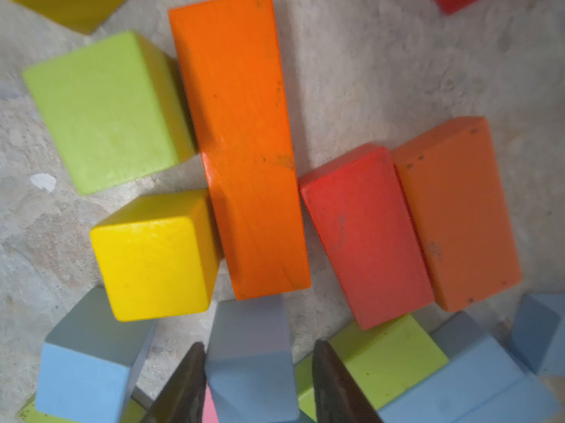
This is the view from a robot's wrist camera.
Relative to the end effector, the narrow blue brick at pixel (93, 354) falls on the left.
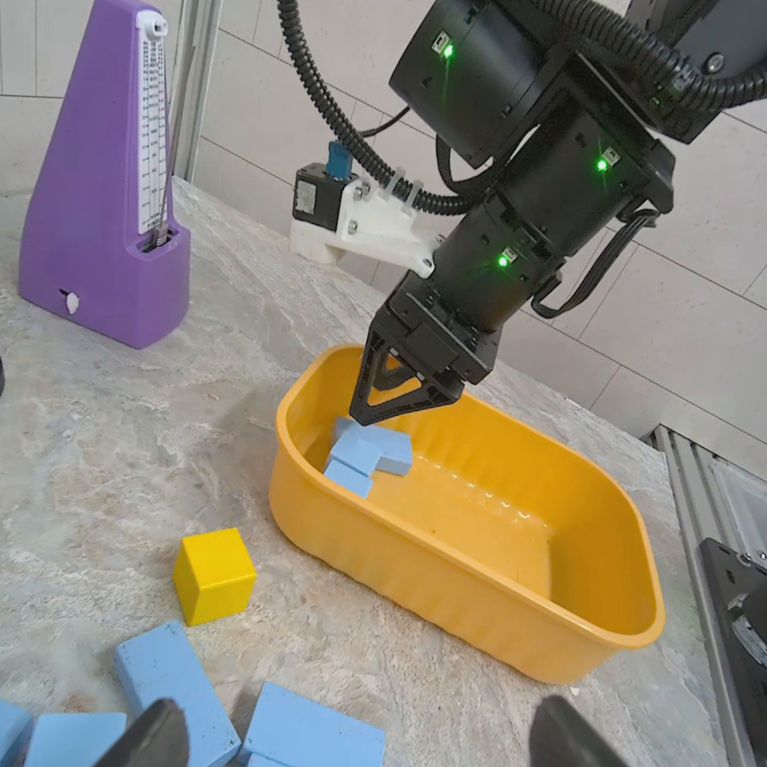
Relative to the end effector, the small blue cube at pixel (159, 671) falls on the left.
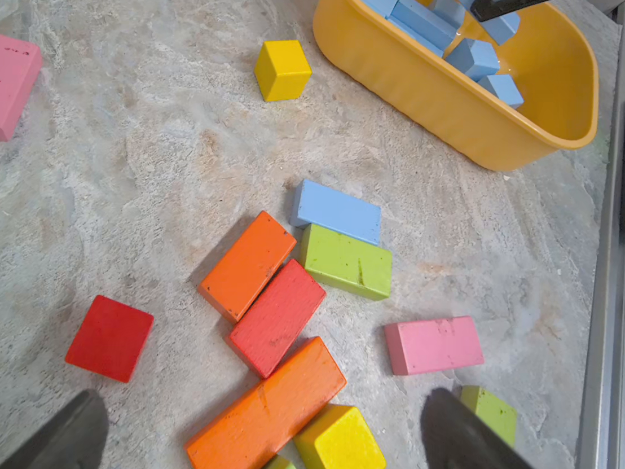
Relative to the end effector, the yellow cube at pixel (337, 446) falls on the right.
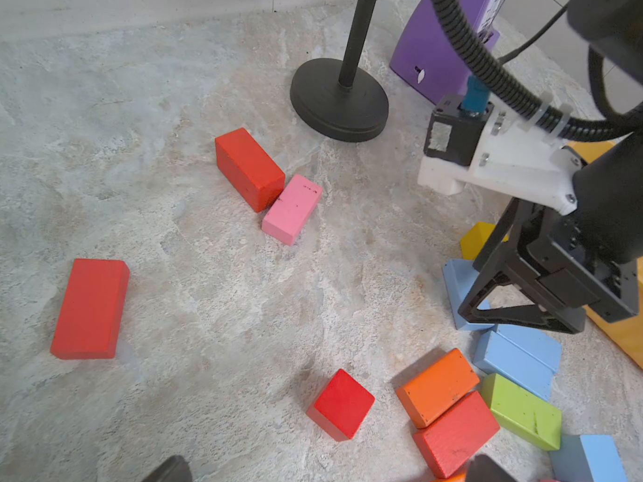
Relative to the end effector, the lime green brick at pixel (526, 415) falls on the right.
